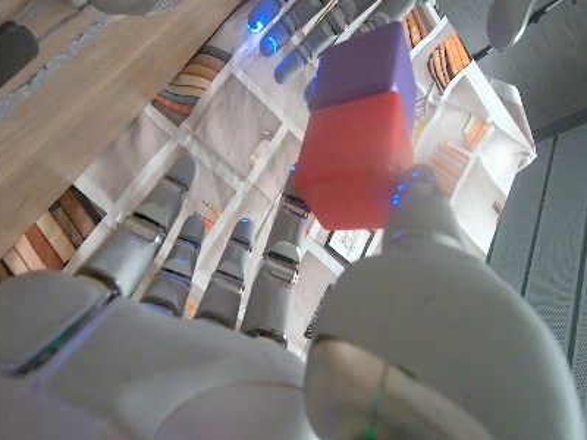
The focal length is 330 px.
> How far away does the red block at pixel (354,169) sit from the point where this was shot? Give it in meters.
0.129 m
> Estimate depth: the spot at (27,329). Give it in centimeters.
5.3 cm
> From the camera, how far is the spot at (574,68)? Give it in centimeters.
181.2 cm
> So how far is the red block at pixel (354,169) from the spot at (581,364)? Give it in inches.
65.4 in
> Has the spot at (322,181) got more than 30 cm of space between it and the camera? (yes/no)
No
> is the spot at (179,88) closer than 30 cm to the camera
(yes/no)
No
